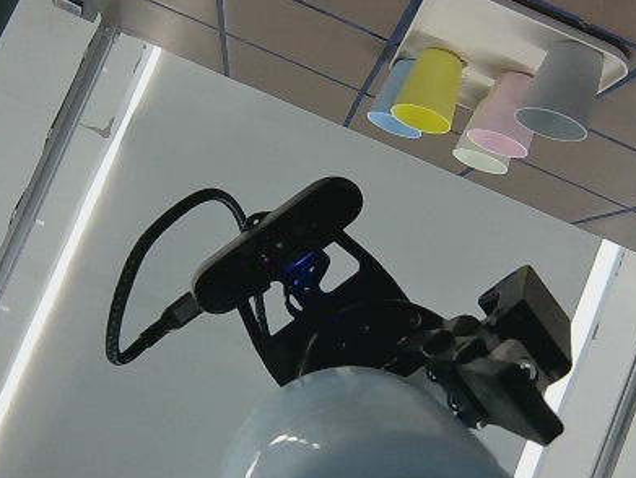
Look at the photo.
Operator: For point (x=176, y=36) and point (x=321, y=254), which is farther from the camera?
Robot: Point (x=176, y=36), by depth.
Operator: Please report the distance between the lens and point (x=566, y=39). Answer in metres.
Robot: Close to 0.8 m.
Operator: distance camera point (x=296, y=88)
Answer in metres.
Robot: Roughly 1.3 m.
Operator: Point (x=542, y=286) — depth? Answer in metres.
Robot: It's roughly 0.3 m from the lens.
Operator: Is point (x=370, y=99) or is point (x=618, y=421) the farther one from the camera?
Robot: Point (x=618, y=421) is deeper.
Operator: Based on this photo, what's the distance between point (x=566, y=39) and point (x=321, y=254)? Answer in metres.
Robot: I get 0.5 m.
